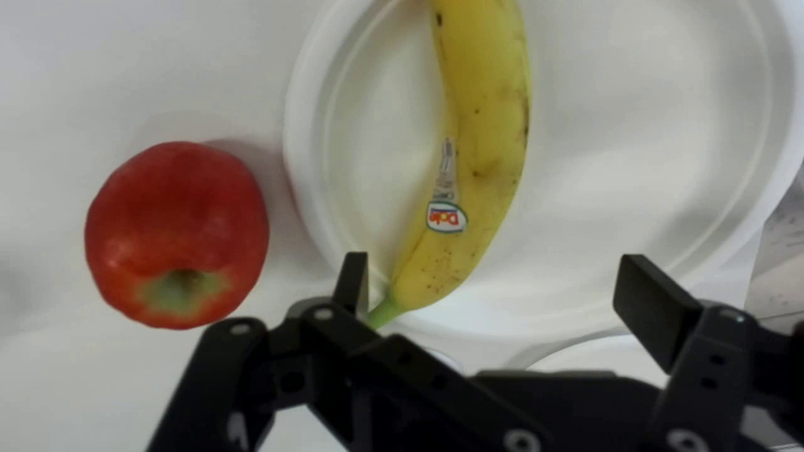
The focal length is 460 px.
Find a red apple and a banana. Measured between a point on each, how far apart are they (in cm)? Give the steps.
Red apple: pixel (177, 217), depth ≈ 15.6 cm
Banana: pixel (478, 27), depth ≈ 15.6 cm
Gap in the image plane ≈ 12.1 cm
Depth gap = 15.6 - 15.6 = 0.0 cm
Total distance = √(gap in the image plane² + depth gap²) = √(12.1² + 0.0²) = 12.1 cm
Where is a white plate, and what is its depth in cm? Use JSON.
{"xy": [666, 151], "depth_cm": 21.0}
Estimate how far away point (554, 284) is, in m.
0.255
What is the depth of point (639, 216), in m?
0.231
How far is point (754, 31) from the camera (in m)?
0.176
